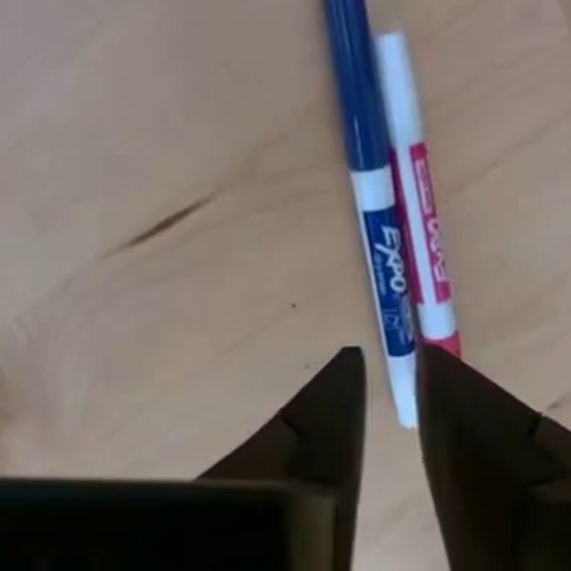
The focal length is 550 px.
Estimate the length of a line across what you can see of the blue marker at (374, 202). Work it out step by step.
True size ≈ 1.1 cm
Edge pixels: (356, 206), (395, 199)
Size in pixels = √((395 − 356)² + (206 − 199)²) = 40 px
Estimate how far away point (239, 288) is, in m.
0.161
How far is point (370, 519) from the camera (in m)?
0.207
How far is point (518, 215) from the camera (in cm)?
17.2
